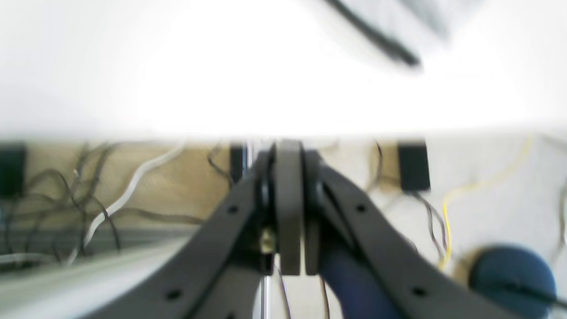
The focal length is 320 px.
(1) what is distance of the spot at (23, 222) to the camera
Solution: 94.1 centimetres.
(2) Depth to the spot at (35, 246), please.
Solution: 92.7 centimetres.
(3) How distant is the spot at (35, 246) from the spot at (325, 308)?
Solution: 83.9 centimetres.
(4) Camera-to-spot at (21, 252) range?
Solution: 92.7 centimetres.
(5) Find the distance between the spot at (179, 200) and the camera.
Solution: 92.4 centimetres.
(6) Could you check if the spot at (325, 308) is closer to the camera than 100 centimetres?
Solution: Yes.
(7) From the camera, how far is the spot at (375, 257)?
Solution: 6.5 centimetres.
